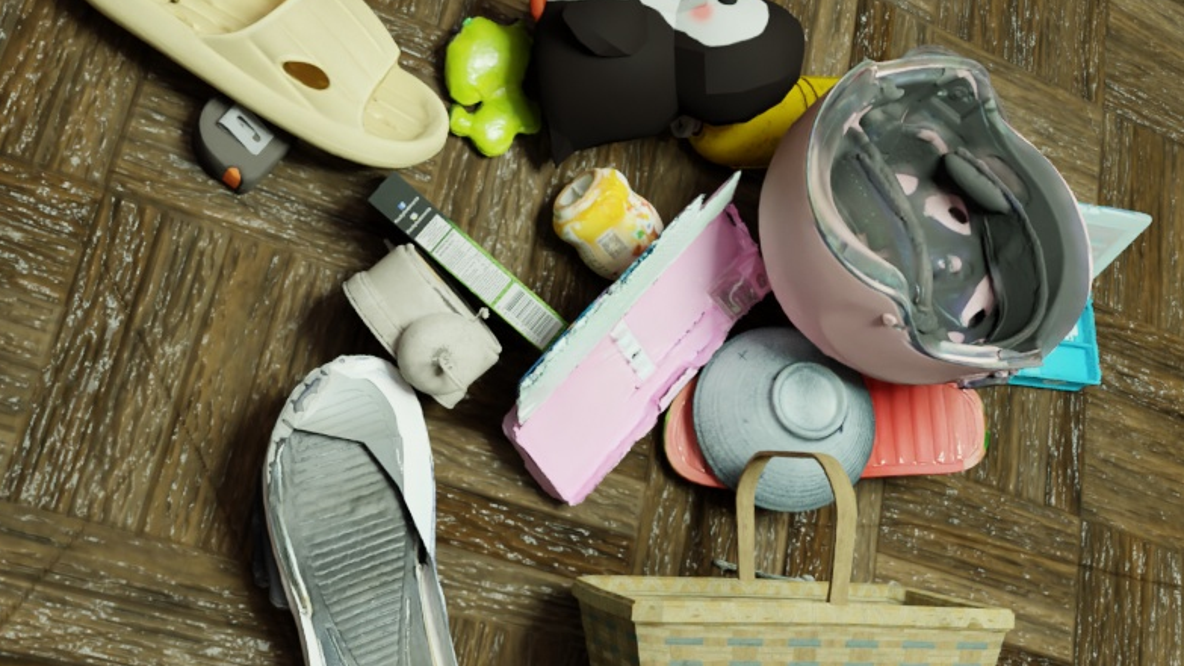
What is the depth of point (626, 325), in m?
0.899
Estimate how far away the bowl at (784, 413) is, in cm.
96.4
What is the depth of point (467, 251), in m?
0.905
